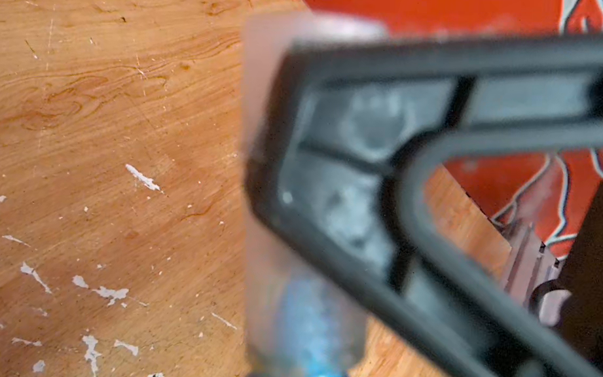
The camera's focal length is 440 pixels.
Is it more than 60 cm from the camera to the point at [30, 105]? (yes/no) No.
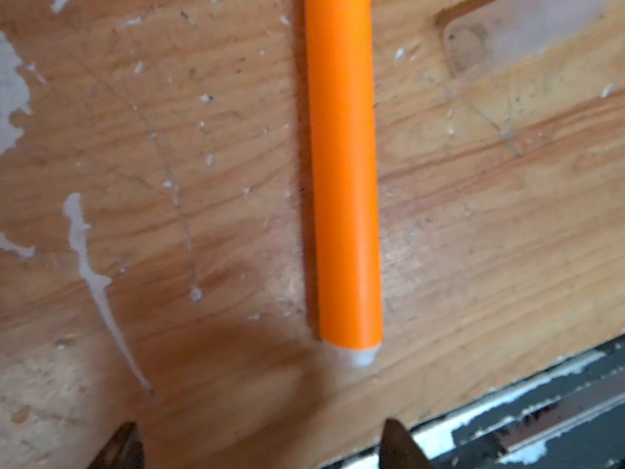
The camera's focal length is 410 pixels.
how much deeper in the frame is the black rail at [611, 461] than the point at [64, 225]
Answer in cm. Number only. 6.8
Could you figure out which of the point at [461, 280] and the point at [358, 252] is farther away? point at [461, 280]
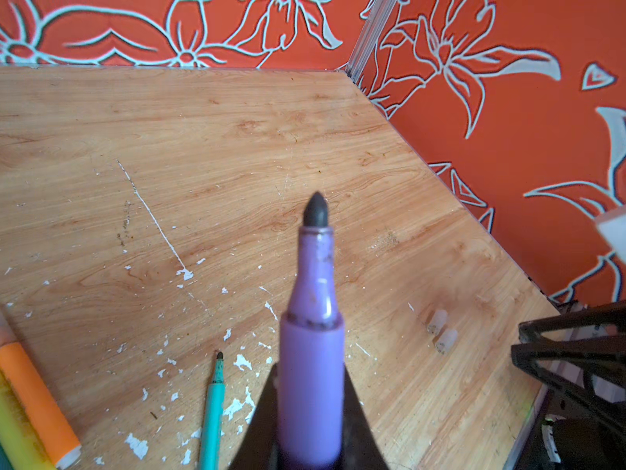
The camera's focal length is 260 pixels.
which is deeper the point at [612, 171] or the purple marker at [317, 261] point at [612, 171]
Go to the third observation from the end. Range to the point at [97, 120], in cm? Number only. 33.0
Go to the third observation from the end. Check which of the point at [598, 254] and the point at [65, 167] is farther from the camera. point at [65, 167]
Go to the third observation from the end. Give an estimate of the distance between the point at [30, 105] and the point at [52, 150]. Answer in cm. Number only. 3.7
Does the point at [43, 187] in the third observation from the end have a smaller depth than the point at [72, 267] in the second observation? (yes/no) No.
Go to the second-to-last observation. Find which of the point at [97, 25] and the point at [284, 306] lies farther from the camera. point at [284, 306]
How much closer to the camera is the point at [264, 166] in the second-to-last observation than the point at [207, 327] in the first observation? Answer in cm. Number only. 18.2
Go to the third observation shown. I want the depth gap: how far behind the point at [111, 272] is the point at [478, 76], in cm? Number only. 29.3
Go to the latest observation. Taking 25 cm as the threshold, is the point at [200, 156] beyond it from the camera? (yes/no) Yes.
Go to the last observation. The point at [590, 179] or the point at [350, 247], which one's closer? point at [350, 247]
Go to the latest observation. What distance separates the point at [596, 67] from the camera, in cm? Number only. 43.6
